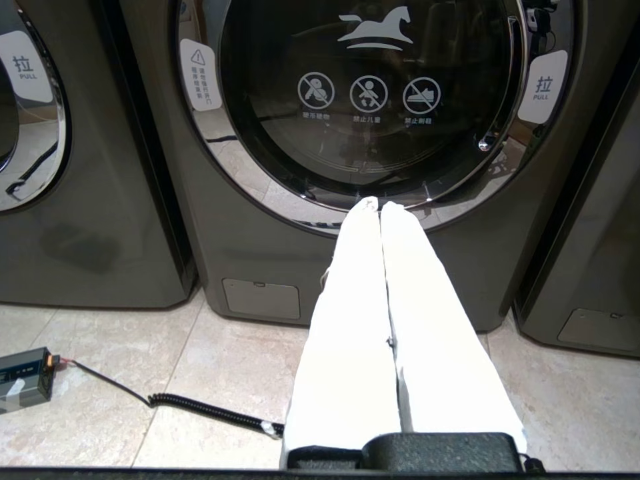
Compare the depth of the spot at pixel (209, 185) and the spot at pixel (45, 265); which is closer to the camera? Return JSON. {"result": "spot at pixel (209, 185)"}
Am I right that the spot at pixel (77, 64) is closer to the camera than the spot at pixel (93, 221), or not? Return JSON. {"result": true}
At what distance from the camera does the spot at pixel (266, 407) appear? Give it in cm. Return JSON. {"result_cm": 85.1}
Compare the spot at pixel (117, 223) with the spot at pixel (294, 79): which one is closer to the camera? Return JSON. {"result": "spot at pixel (294, 79)"}
